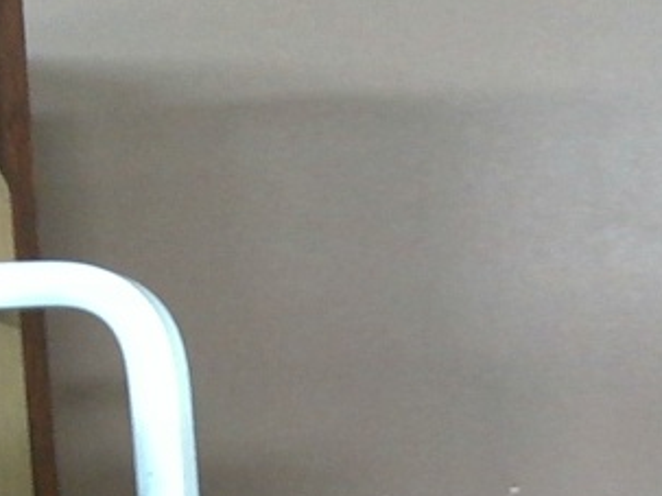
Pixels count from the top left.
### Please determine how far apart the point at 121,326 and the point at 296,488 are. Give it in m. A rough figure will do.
About 0.16 m.

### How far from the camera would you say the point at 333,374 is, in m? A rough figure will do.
About 0.29 m.

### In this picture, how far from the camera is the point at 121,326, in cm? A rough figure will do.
About 14 cm.

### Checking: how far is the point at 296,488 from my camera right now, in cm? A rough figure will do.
About 29 cm.

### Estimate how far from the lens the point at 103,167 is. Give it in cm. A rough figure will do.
About 31 cm.

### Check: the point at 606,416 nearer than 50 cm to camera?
Yes.

